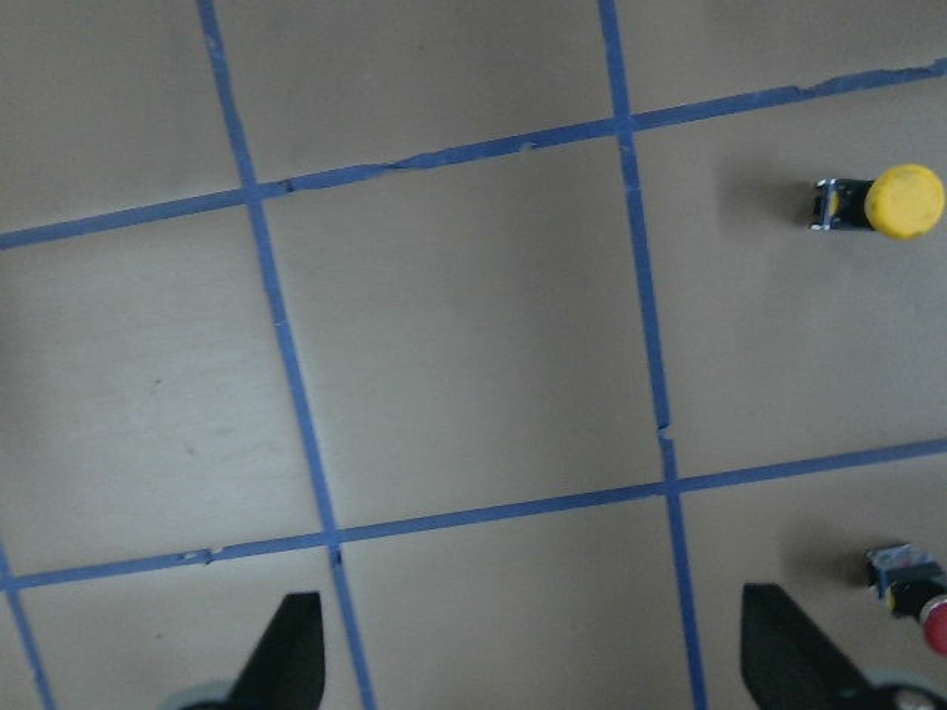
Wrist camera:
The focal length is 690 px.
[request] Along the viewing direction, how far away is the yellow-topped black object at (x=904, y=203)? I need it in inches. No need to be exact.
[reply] 14 in
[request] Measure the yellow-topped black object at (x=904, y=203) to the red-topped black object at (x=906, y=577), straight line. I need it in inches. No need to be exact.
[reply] 10 in
